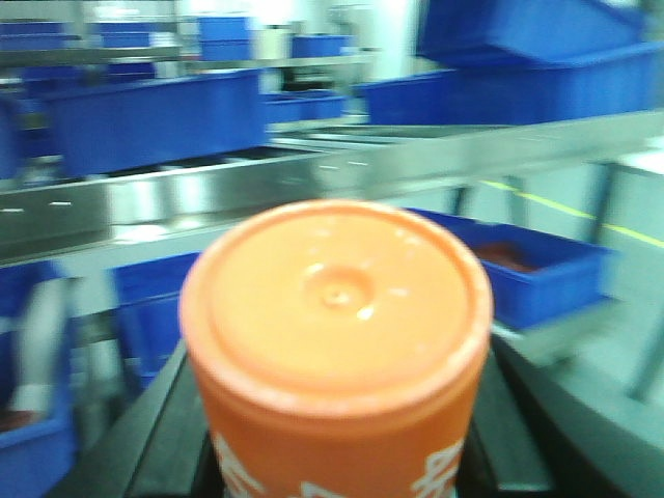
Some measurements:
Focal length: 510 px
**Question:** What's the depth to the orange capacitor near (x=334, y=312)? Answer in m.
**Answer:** approximately 0.078 meters

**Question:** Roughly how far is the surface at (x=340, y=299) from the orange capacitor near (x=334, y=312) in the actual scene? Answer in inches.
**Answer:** approximately 0.1 inches

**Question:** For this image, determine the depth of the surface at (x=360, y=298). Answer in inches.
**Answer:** approximately 3.2 inches

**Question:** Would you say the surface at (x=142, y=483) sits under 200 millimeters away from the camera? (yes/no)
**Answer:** yes

